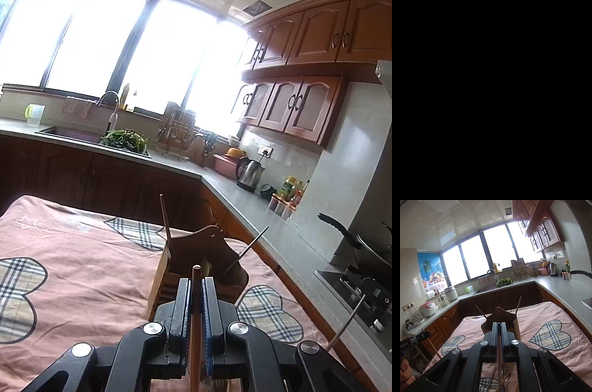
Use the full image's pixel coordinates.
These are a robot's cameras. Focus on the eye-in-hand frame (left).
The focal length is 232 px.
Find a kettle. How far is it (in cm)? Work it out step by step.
Location: (250, 172)
Opposite edges: (235, 168), (259, 179)
Apparent size = √((259 − 235)² + (179 − 168)²) = 26 px
Actual size ≈ 19.7 cm
Distance = focal length × actual size / apparent size = 232 × 19.7 / 26 = 175.8 cm
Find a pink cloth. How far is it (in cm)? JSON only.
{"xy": [73, 242], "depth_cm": 50.0}
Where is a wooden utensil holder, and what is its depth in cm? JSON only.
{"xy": [201, 253], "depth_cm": 41.2}
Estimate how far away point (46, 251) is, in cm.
43.1
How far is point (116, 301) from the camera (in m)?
0.401
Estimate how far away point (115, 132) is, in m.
1.509
